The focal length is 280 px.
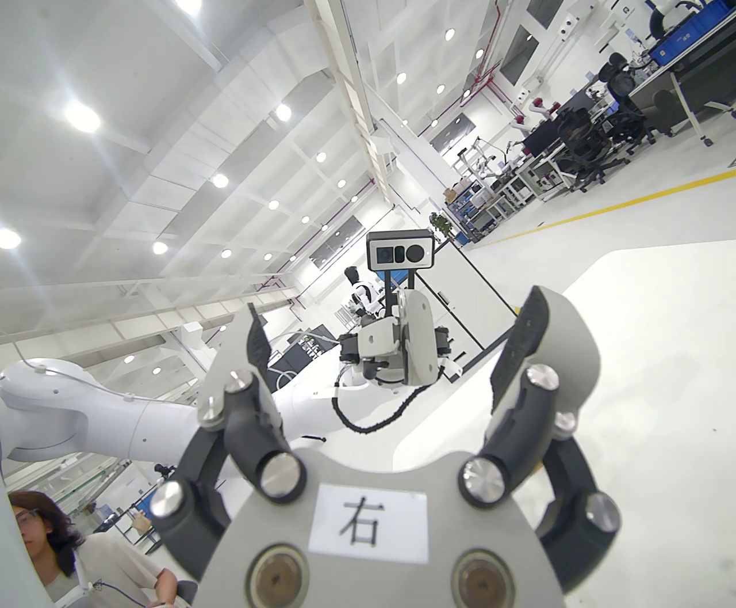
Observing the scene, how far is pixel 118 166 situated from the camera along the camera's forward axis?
2.950 meters

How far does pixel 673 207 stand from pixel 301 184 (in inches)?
205.21

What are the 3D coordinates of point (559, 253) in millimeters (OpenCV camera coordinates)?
(1897, -379, 2794)

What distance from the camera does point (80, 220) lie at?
303.1 centimetres

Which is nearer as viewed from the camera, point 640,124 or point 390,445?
point 390,445

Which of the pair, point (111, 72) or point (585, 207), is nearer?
point (111, 72)

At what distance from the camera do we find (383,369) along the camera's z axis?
210 millimetres

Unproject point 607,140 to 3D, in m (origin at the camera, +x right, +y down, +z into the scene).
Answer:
(3.119, -2.007, 3.539)

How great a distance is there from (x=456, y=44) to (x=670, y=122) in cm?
396.5

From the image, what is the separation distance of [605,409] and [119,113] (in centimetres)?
421.6

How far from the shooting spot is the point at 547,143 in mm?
4113

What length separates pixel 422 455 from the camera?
0.487 m

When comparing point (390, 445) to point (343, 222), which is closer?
point (390, 445)

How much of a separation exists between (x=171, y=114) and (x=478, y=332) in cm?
405.0

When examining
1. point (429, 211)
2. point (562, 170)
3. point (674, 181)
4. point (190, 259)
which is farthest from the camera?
point (429, 211)

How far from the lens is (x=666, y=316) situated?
0.311 m

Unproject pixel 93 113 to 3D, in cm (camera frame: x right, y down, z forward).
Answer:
(-279.2, -175.4, 242.2)

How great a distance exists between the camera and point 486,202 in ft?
19.684

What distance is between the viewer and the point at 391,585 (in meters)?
0.043

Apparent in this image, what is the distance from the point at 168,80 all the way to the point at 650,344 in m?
4.182

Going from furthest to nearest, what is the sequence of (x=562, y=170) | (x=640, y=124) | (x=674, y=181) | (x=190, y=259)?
(x=190, y=259)
(x=562, y=170)
(x=640, y=124)
(x=674, y=181)

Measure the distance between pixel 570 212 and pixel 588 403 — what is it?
13.637ft

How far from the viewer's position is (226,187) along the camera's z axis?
4053 millimetres
